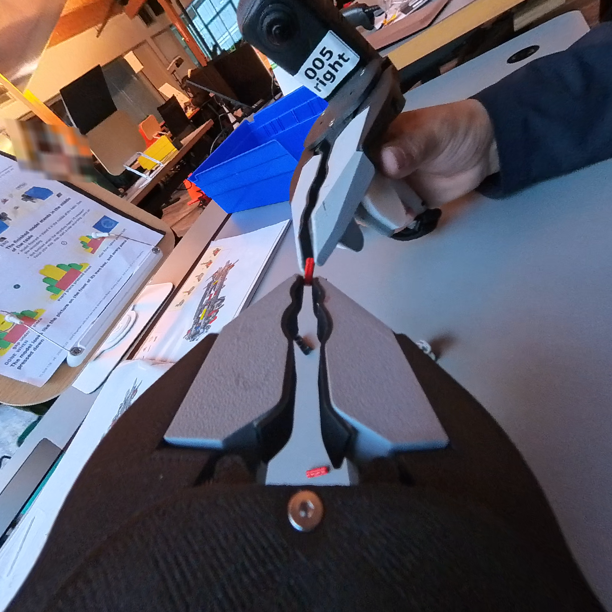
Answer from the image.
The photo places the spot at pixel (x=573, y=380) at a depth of 0.15 metres.
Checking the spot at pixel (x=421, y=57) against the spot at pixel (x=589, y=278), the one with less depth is the spot at pixel (x=589, y=278).
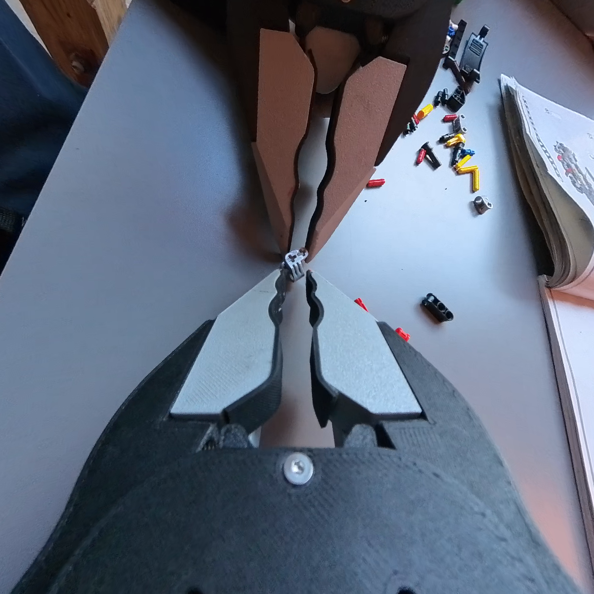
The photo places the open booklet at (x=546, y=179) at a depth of 0.23 metres.
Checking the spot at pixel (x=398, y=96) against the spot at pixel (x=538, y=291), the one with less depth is the spot at pixel (x=398, y=96).
